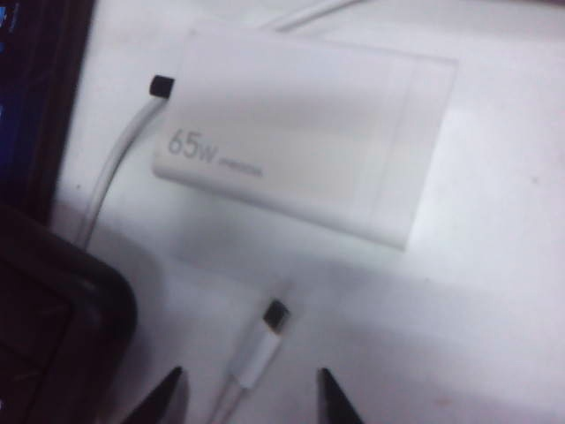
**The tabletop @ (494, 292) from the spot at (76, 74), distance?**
Approximately 155 millimetres.

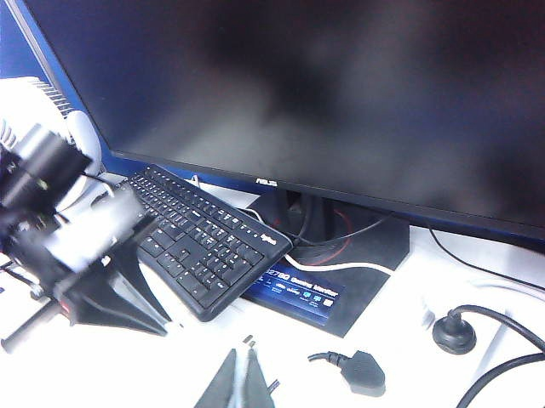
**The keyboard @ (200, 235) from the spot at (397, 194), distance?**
Approximately 311 millimetres.

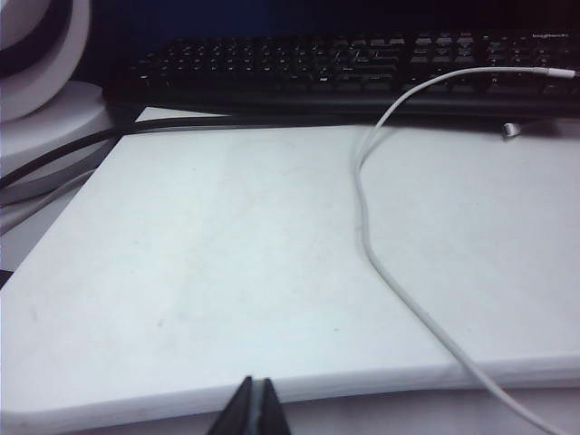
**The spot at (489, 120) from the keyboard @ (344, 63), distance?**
Approximately 136 millimetres.

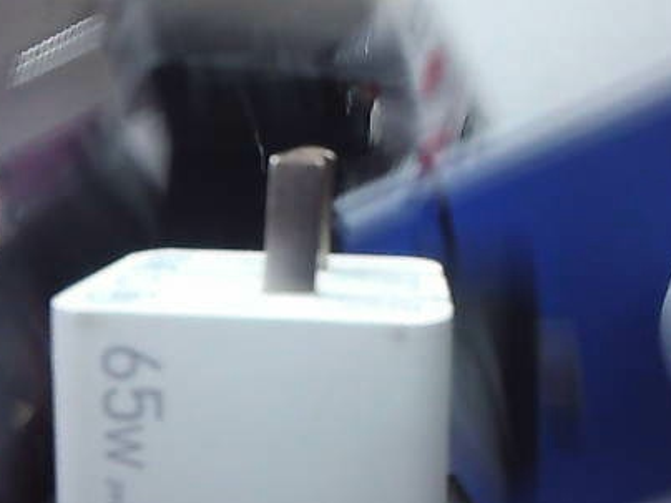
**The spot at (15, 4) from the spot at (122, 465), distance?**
Approximately 3760 millimetres.

